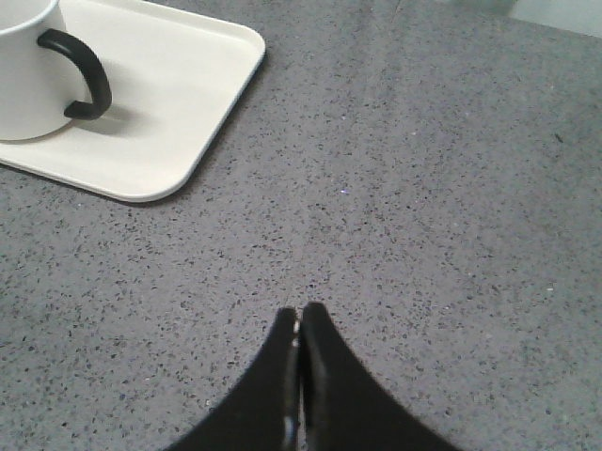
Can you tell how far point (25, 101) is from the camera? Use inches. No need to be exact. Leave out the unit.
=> 12
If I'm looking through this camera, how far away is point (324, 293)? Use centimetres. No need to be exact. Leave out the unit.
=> 28
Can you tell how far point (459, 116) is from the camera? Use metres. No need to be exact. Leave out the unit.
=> 0.40
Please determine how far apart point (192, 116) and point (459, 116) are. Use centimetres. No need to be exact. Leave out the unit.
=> 22
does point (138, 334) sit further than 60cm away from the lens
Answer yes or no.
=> no
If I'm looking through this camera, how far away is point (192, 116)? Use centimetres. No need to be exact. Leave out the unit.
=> 37
